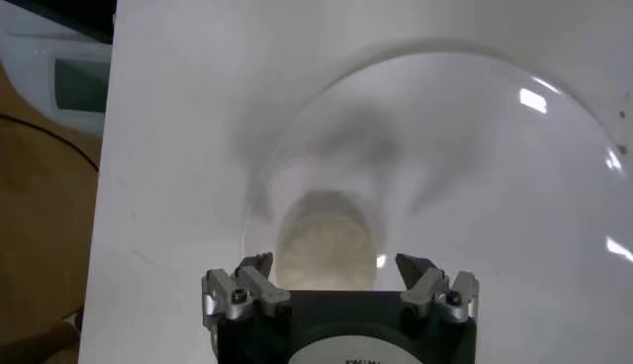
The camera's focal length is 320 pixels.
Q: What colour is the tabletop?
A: The tabletop is white.
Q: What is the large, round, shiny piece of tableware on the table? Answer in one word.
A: Plate
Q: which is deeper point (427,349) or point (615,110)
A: Point (615,110).
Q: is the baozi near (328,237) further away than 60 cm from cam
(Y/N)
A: N.
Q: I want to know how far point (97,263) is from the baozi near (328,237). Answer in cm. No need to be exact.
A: 20 cm.
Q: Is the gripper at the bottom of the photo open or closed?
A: The gripper is open.
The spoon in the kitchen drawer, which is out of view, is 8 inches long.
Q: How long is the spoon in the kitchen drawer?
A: The spoon in the kitchen drawer is 8 inches long.
